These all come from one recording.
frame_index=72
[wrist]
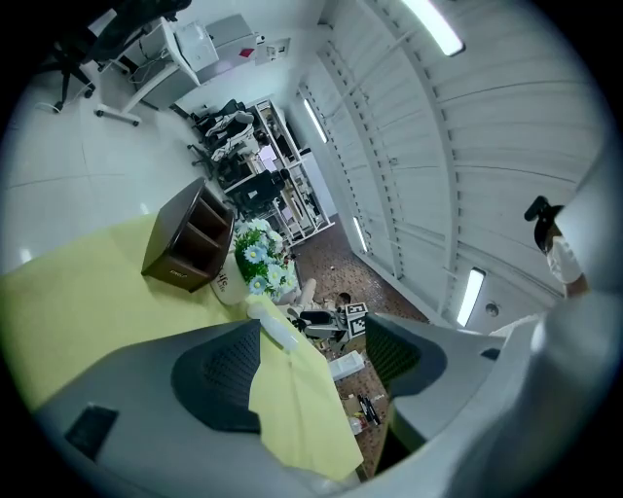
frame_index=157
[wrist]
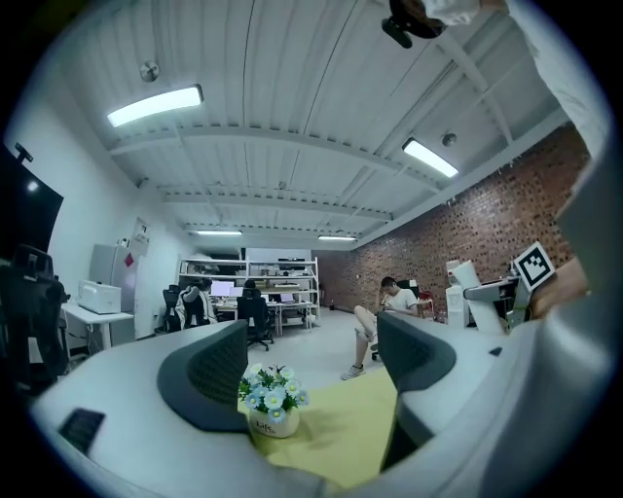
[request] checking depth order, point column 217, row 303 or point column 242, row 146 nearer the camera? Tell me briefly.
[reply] That's point column 242, row 146.
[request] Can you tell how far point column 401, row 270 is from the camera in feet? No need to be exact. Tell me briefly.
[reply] 10 feet from the camera.
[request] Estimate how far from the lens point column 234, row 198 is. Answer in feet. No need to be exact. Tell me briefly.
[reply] I'd say 8 feet.
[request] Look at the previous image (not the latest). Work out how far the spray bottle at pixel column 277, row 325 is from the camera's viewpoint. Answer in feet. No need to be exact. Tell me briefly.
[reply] Estimated at 1 foot.
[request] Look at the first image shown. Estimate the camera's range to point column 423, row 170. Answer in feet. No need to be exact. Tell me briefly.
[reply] 5 feet.
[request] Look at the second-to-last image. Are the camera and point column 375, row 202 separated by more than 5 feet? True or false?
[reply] true
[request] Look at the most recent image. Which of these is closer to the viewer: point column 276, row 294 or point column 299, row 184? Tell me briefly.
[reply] That would be point column 299, row 184.
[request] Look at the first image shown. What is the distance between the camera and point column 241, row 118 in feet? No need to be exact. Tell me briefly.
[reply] Roughly 5 feet.
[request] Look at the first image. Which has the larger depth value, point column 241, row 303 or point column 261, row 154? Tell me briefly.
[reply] Point column 261, row 154, it's more distant.
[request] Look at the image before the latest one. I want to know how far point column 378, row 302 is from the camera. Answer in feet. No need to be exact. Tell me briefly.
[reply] 11 feet from the camera.
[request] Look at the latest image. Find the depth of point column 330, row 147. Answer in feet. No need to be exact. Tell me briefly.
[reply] 5 feet.
